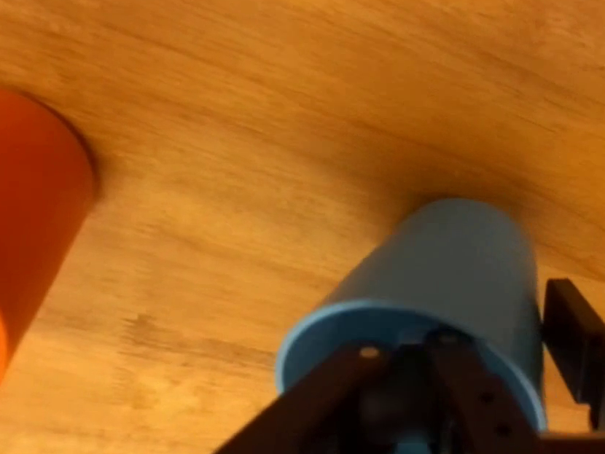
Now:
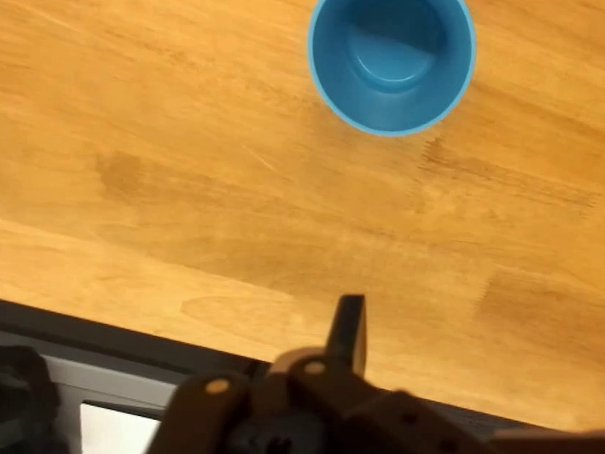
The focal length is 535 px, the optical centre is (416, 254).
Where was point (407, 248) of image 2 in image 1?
[133, 449]
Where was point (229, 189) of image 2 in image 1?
out of view
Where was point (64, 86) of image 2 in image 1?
out of view
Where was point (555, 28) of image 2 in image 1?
[316, 159]
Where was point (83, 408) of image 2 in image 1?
out of view
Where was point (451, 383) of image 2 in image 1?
out of view
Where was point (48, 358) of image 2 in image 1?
out of view
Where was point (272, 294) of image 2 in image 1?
out of view
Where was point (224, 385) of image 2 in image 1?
on the gripper
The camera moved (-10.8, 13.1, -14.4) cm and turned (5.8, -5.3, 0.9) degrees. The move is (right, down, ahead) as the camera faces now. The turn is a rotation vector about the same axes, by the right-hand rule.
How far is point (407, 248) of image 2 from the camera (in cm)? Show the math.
Match in image 1: (133, 449)
Lens distortion: small
Corrected for the turn = (133, 449) rotated by (-5.8, 5.3, -0.9) degrees = (187, 507)
Disparity in y = 507 - 248 = 259 px
Pixels from centre = 507 - 254 = 253 px
Depth = (focal length · move down - pixels from centre · move ahead) / disparity = (535 · 13.1 - 253 · (-14.4)) / 259 = (7008.5 - (-3643.2)) / 259 = 10651.7 / 259 = 41.1 cm
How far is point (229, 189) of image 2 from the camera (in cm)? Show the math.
Match in image 1: out of view, so can't triangulate
Estimated depth ≈ 38.7 cm
